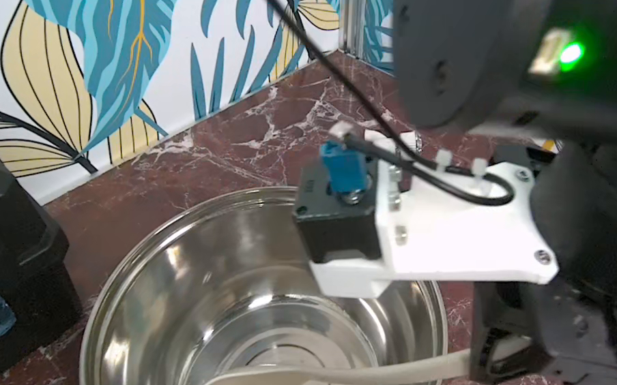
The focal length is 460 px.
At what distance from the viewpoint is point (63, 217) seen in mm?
585

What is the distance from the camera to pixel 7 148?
581 mm

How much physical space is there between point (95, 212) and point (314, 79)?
0.409 meters

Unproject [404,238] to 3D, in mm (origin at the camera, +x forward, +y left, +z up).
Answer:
(162, -36, -16)

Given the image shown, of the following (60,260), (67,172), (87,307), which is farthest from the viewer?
(67,172)

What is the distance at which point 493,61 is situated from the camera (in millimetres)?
74

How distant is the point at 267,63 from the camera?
2.708 feet

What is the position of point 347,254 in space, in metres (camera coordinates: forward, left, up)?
(0.171, -0.016, -0.022)

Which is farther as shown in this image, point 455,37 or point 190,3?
point 190,3

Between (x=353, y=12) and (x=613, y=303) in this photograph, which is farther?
(x=353, y=12)

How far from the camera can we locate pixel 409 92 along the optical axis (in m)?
0.103

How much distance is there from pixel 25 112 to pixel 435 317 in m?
0.513

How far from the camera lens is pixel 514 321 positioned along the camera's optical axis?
163 mm

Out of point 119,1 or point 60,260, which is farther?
point 119,1

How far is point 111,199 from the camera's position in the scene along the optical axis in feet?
1.984

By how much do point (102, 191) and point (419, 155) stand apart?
0.548 meters

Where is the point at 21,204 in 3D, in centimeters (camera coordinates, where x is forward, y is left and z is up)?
(38.7, 21.9, -0.9)

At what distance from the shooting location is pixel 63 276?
44.0cm

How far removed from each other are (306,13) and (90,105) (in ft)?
1.311

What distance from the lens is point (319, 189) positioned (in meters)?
0.170

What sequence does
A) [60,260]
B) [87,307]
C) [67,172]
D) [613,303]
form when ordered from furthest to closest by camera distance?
1. [67,172]
2. [87,307]
3. [60,260]
4. [613,303]

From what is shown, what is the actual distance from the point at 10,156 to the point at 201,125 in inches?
9.26

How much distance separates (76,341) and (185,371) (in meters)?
0.120
